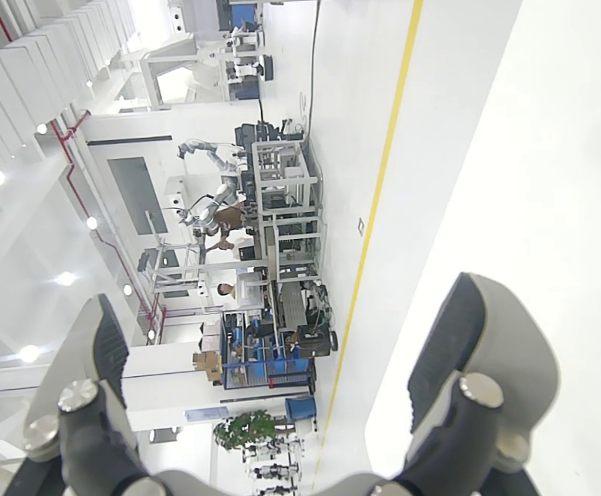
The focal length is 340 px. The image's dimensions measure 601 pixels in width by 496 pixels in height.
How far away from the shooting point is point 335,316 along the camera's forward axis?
4095mm

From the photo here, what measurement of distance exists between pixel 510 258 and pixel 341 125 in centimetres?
316.9

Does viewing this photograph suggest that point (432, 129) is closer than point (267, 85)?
Yes

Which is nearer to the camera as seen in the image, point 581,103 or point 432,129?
point 581,103

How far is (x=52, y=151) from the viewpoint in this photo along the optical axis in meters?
5.37

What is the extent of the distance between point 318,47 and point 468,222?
403.7 cm

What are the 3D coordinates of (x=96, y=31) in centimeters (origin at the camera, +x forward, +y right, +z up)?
(547.9, -337.8, 352.2)

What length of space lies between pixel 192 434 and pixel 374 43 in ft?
24.82

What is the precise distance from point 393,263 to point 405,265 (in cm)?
19.5

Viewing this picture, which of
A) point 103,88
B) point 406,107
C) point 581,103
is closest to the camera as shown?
point 581,103

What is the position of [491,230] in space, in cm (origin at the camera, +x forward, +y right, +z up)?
(33.8, 17.9, 1.4)

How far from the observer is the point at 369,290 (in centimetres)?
286.1

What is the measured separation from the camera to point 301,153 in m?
4.57

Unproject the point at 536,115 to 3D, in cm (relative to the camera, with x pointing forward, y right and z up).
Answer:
(28.3, 17.9, 9.9)

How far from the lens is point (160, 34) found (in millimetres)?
6316

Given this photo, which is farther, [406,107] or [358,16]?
[358,16]

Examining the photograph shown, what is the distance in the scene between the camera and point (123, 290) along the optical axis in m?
7.12

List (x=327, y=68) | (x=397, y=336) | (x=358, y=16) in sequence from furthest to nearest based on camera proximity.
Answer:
(x=327, y=68) → (x=358, y=16) → (x=397, y=336)

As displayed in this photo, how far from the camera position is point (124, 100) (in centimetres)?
655.6

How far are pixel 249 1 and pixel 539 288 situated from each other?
10.121 feet

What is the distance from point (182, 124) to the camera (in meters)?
6.42

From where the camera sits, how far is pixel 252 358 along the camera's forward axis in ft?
18.65

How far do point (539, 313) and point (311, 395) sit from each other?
6.29 meters
